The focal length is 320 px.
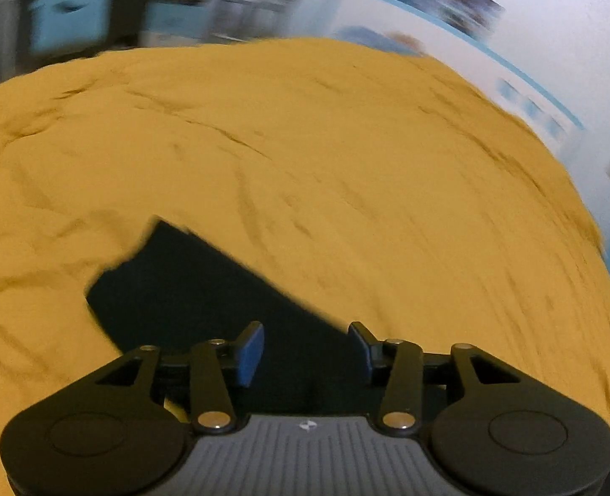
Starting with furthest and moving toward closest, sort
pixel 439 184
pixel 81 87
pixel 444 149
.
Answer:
pixel 444 149
pixel 439 184
pixel 81 87

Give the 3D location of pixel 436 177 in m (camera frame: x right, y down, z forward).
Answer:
(0.257, -0.139, 0.563)

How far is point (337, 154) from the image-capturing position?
45.7 cm

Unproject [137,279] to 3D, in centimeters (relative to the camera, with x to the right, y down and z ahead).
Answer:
(-12.2, 2.2, 20.4)

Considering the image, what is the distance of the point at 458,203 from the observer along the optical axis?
51.4 centimetres

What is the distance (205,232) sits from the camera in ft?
0.844

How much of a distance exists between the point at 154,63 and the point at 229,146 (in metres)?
0.258

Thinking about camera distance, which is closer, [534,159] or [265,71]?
[265,71]

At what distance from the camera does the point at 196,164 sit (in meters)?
0.314

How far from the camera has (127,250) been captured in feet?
0.713

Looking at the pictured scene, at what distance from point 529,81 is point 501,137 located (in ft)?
2.363

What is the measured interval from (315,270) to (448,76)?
124.0 centimetres

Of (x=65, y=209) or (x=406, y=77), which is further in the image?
(x=406, y=77)

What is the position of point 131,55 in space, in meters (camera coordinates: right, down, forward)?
(-0.301, -0.332, 0.403)

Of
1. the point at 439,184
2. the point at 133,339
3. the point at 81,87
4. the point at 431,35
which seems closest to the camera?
the point at 133,339

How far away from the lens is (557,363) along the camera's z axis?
0.299 meters

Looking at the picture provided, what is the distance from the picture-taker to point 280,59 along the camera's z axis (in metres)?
0.654

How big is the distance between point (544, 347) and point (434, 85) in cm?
104.7

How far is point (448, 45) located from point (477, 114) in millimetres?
633

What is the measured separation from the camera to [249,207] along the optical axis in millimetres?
300

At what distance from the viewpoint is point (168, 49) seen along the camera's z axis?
0.458 m

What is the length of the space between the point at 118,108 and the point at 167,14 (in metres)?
1.632

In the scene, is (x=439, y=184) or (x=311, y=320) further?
(x=439, y=184)
